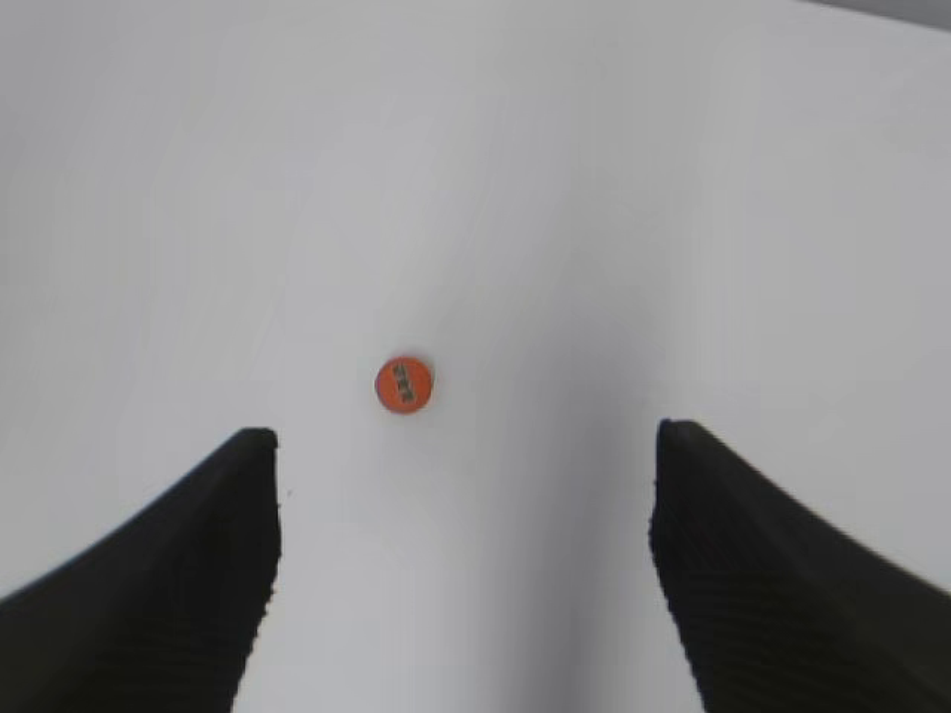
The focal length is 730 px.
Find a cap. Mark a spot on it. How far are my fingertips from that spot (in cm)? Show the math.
Where the fingertips would meet: at (471, 482), depth ≈ 12.1 cm
Cap: at (403, 383), depth ≈ 37.4 cm
Forward = object depth − fingertip depth = 37.4 − 12.1 = 25.3 cm
Right of the fingertips ≈ -3.8 cm
Down from the fingertips ≈ 0.3 cm
Straight-line distance = √(forward² + right² + down²) = √(25.3² + (-3.8)² + 0.3²) = 25.6 cm
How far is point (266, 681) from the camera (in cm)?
34.7
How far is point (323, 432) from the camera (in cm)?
37.6
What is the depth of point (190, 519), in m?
0.088
